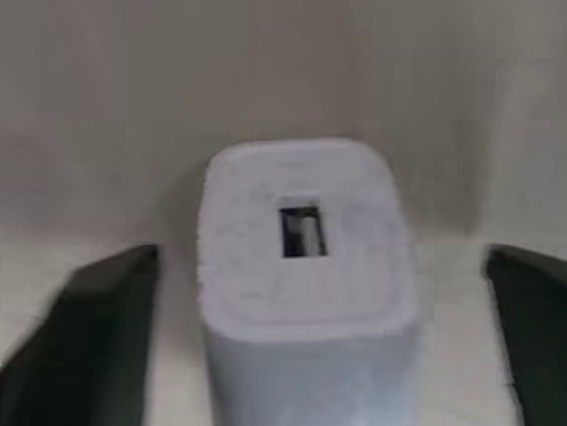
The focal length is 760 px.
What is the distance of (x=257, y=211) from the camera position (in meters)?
0.090

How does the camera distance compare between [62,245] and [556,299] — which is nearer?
[556,299]

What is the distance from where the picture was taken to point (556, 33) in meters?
0.097

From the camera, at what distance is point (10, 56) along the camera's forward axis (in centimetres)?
9.4

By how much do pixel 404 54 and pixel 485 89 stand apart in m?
0.012

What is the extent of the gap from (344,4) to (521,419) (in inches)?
2.26

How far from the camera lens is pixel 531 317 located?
9.3 centimetres

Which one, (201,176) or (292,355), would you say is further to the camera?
(201,176)

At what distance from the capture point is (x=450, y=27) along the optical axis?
0.314 ft

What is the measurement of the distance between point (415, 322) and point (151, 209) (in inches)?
1.68

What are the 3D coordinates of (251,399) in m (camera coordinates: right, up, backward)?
(-0.004, -0.021, -0.085)

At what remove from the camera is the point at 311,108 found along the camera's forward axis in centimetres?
10.1

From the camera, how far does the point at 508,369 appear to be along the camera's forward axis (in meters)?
0.101

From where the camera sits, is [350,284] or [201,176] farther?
[201,176]

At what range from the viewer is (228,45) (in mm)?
95

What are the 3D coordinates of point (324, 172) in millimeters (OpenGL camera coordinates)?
(5, 5, -94)

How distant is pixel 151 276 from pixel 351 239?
1.11 inches
